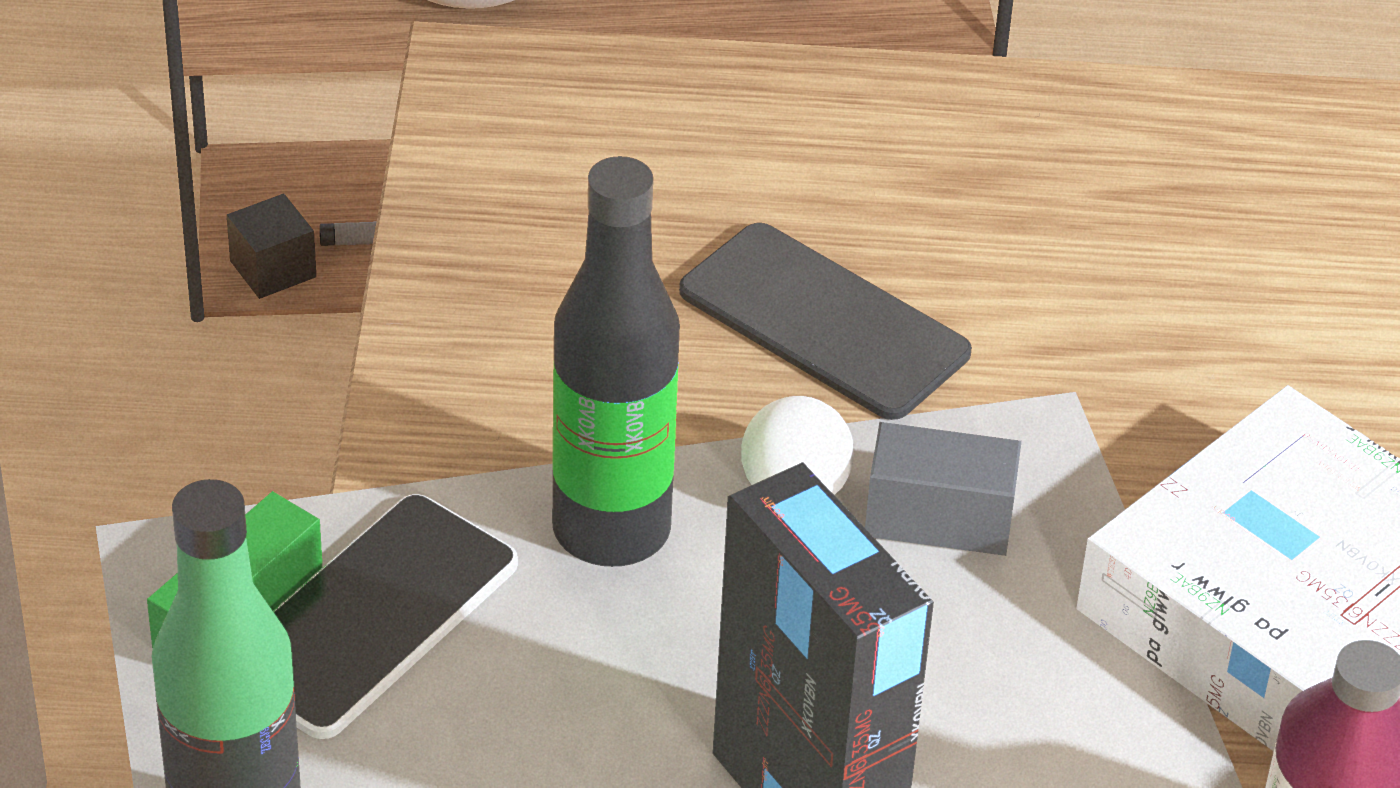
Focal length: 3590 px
### Do you know how wide the bottle at x=615, y=381 is, in metres? Answer in a sentence.
Width-wise, the bottle at x=615, y=381 comes in at 0.06m.

### How wide does the block at x=942, y=488 measure, in metres? Answer in a sentence.
The breadth of the block at x=942, y=488 is about 0.07m.

### As seen in the photo, which lies farther from the camera: the box at x=815, y=644 or the phone at x=826, y=320? Answer in a sentence.
Between the phone at x=826, y=320 and the box at x=815, y=644, the one that lies farther from the camera is the phone.

### Estimate the camera's range to the block at x=942, y=488. (in metres) Answer in a sentence.
Along the camera's viewing axis, the block at x=942, y=488 is 1.77m out.

